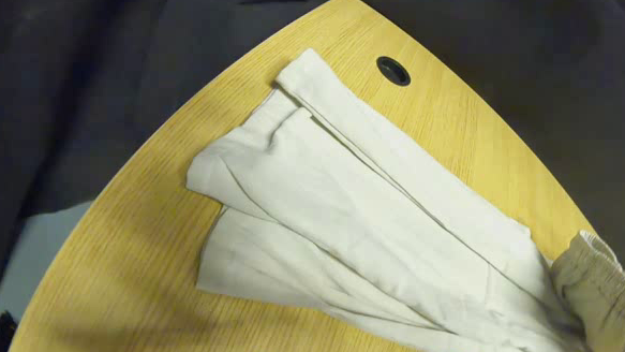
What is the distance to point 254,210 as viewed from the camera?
0.230m

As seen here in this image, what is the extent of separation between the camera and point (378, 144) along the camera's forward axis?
312 mm

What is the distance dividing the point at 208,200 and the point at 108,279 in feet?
0.292

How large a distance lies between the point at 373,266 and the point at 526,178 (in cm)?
40.8

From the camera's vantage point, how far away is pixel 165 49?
42.4 centimetres

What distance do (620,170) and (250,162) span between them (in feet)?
2.202

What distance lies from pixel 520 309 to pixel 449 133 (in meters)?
0.277

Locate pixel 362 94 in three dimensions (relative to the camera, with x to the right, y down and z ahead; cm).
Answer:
(5.4, -10.5, 37.2)

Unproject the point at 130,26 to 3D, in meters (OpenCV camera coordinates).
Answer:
(-0.259, -0.243, 0.382)

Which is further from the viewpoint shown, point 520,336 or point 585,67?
point 585,67

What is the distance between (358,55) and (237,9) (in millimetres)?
180

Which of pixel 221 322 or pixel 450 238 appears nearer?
pixel 221 322

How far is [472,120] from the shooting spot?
483mm

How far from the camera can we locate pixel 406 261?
0.927 ft

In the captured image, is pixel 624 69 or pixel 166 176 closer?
pixel 166 176

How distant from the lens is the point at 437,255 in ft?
0.996

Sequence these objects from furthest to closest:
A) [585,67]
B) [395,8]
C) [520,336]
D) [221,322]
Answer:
1. [395,8]
2. [585,67]
3. [520,336]
4. [221,322]

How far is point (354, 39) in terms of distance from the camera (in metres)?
0.428

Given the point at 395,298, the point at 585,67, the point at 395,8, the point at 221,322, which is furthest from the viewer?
the point at 395,8

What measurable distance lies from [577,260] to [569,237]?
221 millimetres

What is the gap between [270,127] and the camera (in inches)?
10.66

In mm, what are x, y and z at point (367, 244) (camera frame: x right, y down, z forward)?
(44, 62, 266)

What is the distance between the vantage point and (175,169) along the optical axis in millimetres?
221
